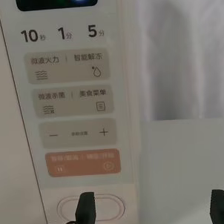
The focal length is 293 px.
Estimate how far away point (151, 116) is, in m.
0.59
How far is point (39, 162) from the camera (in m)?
0.23
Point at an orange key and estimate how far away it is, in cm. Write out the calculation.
Location: (81, 162)
Opposite edges: (46, 165), (120, 160)
Size in the image = √((120 - 46)² + (165 - 160)²) = 74 px
Actual size ≈ 6.0 cm
Distance from the camera = focal length · actual size / size in the image = 293 · 6.0 / 74 = 23.8 cm
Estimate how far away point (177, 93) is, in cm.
57.2
